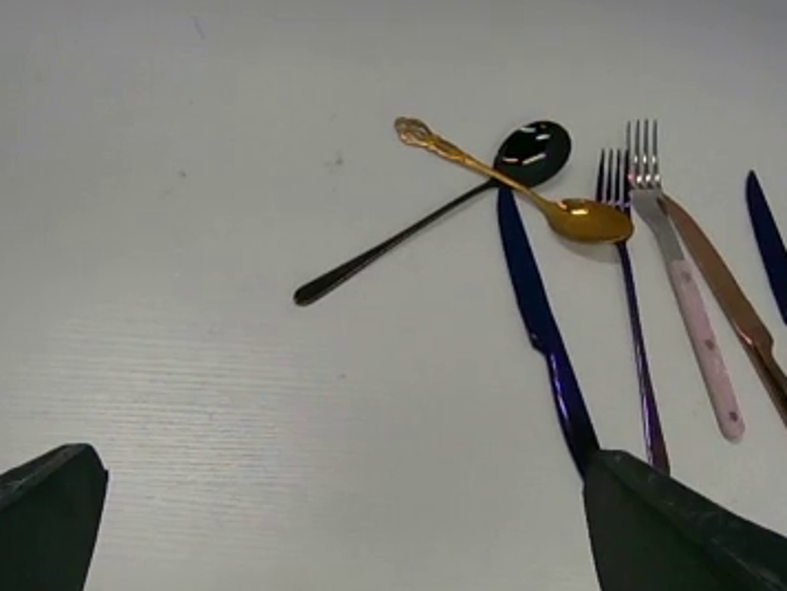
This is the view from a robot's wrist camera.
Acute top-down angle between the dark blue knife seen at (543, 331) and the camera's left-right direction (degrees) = 75
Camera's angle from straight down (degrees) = 29
